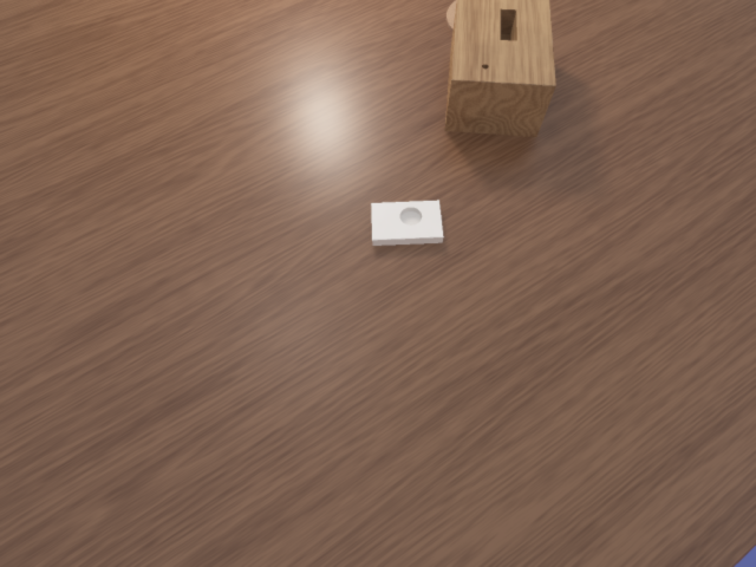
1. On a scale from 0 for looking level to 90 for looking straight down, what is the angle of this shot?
63 degrees
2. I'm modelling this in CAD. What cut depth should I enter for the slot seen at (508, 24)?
2.7 cm
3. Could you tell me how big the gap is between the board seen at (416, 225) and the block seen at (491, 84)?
9.8 cm
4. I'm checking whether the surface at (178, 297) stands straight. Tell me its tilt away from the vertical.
90 degrees
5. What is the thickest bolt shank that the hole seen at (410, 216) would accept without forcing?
2.0 cm
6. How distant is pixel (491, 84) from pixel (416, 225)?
14.9 cm
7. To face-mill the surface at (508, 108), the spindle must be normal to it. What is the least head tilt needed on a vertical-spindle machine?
90 degrees
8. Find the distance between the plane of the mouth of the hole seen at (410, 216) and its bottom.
0.7 cm
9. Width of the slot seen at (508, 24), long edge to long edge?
1.6 cm
